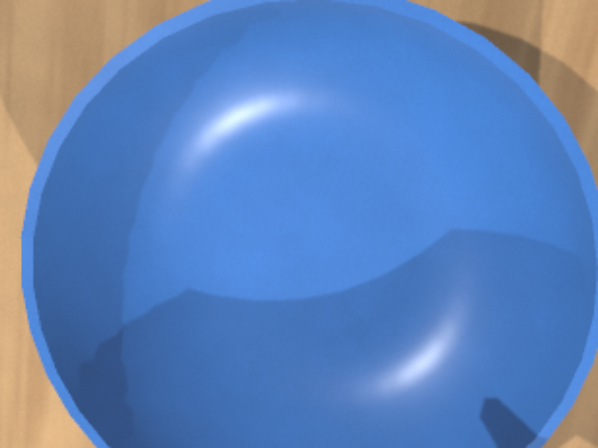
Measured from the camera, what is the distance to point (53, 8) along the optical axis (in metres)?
0.23

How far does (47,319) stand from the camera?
0.21m

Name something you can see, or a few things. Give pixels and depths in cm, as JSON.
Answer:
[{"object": "bowl", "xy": [315, 263], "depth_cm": 23.7}]

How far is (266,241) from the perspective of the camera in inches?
9.30

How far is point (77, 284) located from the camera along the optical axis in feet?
0.72

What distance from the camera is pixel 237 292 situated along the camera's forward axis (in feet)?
0.79
